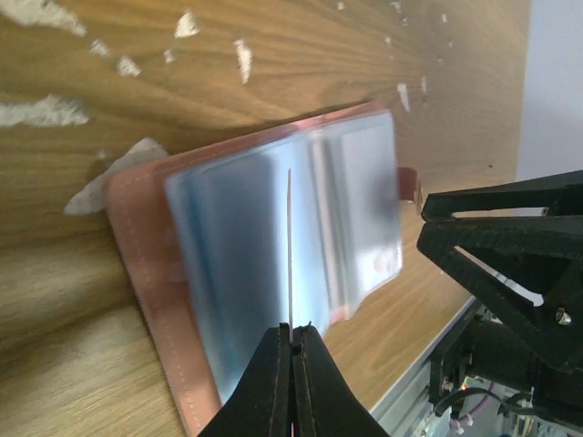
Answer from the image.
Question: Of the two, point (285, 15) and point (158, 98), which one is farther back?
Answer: Point (285, 15)

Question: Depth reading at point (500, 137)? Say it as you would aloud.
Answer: Four hundred forty-two millimetres

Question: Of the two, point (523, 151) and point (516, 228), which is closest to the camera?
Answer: Point (516, 228)

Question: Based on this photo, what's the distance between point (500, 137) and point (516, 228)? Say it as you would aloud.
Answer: Three hundred sixty-two millimetres

